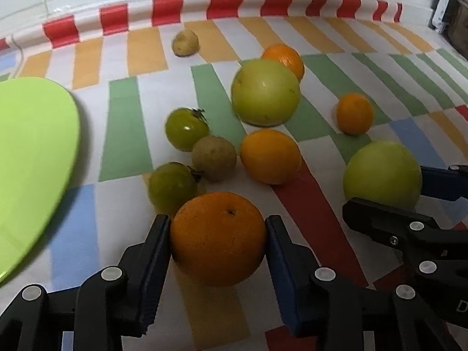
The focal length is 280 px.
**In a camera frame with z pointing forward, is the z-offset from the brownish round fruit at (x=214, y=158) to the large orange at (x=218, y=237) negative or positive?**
negative

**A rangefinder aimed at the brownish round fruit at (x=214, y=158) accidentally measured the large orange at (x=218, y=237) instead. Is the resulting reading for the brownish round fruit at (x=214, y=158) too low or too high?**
too low

